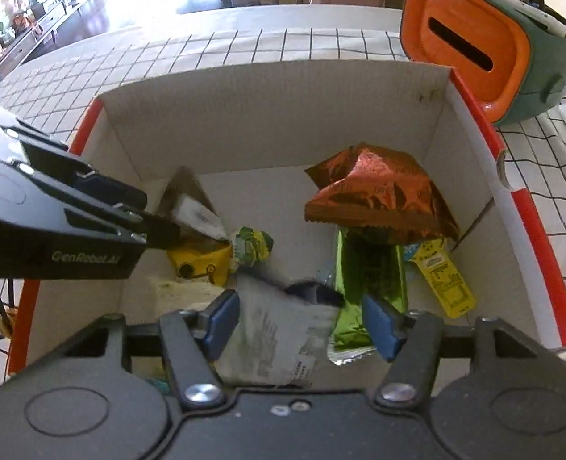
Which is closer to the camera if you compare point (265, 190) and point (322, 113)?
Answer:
point (322, 113)
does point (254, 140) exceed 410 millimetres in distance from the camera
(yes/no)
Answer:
No.
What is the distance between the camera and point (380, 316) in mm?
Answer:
100
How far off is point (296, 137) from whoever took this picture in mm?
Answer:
269
